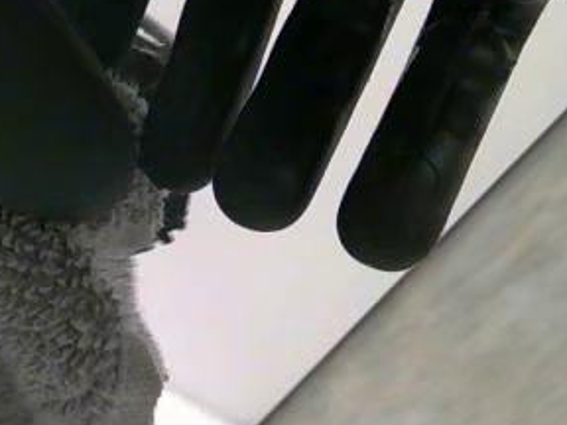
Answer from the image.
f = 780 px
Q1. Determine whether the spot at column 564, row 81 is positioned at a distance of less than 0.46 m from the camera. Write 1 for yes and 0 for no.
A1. 0

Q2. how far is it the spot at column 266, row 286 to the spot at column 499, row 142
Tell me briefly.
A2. approx 0.313 m

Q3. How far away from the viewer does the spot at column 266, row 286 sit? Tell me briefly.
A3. Roughly 0.893 m from the viewpoint.

